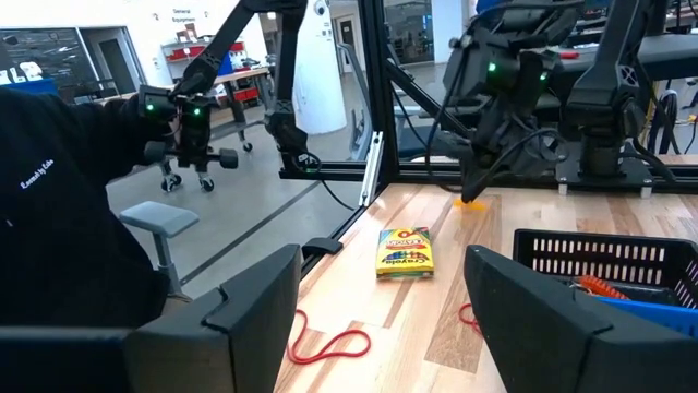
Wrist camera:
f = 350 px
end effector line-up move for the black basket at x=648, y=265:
Right by 29.0 centimetres, down by 13.3 centimetres
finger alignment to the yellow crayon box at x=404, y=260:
Right by 5.9 centimetres, down by 18.0 centimetres
